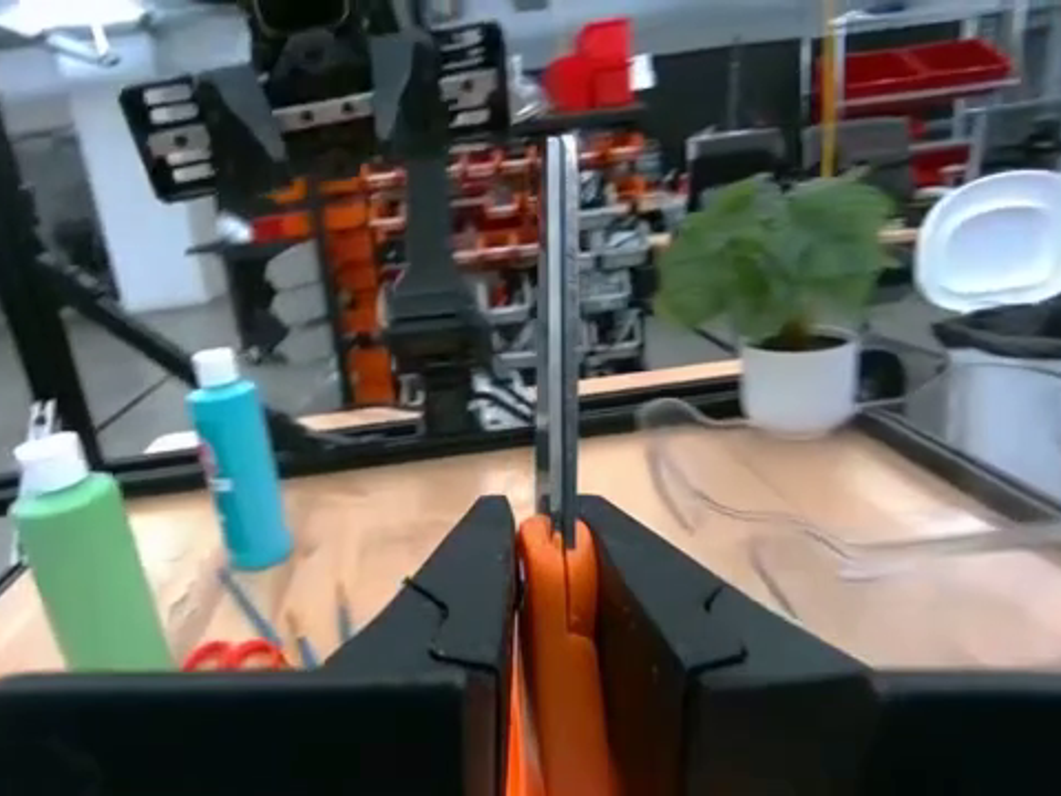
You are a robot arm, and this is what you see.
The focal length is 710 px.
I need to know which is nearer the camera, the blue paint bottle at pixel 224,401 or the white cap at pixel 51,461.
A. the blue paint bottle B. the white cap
B
